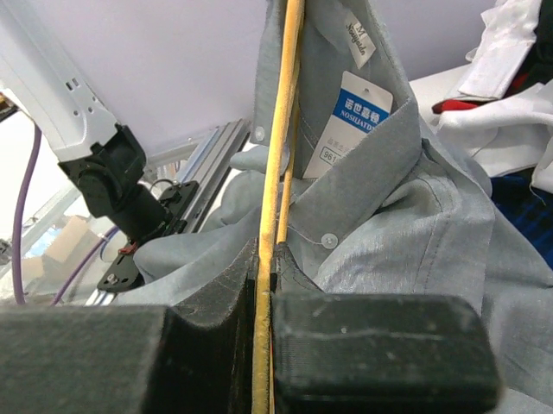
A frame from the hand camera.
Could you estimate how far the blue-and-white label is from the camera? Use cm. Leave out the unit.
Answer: 24.1
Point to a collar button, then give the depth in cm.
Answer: 328,241, 22.8 centimeters
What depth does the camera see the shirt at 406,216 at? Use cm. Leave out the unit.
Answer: 19.9
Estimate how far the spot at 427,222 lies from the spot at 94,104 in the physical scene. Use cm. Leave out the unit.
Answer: 36.3
